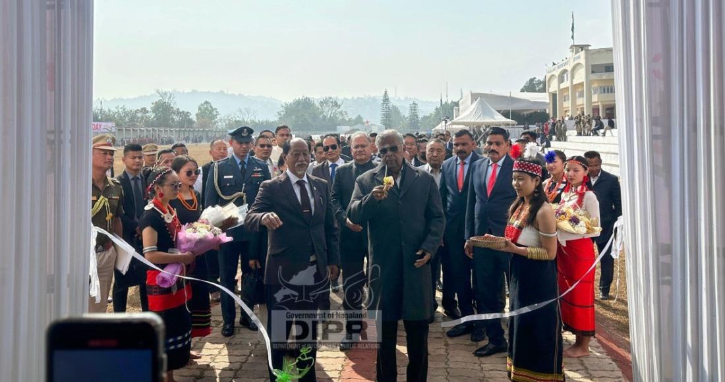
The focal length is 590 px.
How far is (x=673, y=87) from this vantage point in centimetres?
311

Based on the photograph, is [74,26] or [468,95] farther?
[468,95]

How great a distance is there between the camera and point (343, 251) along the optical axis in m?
6.98

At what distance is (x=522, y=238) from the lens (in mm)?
4539

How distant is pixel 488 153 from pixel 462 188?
0.67m

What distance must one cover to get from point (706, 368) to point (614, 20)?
198cm

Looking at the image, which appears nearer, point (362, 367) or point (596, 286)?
point (362, 367)

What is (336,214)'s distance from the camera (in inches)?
261

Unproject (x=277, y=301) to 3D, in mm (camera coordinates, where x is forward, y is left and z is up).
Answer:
(4973, 716, -939)

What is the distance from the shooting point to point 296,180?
4988 mm

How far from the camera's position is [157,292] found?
467cm

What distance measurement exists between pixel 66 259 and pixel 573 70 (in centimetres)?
6281

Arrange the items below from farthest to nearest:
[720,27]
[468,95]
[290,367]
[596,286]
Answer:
[468,95] > [596,286] > [290,367] > [720,27]

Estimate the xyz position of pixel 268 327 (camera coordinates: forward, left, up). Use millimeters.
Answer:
(5078, 811, -1175)

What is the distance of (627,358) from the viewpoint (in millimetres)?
5758

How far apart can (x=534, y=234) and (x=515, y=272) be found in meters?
0.35

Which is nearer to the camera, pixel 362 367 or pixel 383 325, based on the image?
pixel 383 325

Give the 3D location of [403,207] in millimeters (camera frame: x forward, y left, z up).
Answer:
(4652, -326, -133)

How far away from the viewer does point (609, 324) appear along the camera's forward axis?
273 inches

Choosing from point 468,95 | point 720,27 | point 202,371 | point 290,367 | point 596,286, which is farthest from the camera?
point 468,95

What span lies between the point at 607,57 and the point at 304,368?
57.4 metres

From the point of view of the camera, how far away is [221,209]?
18.3 ft

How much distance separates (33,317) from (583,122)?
35.0 m
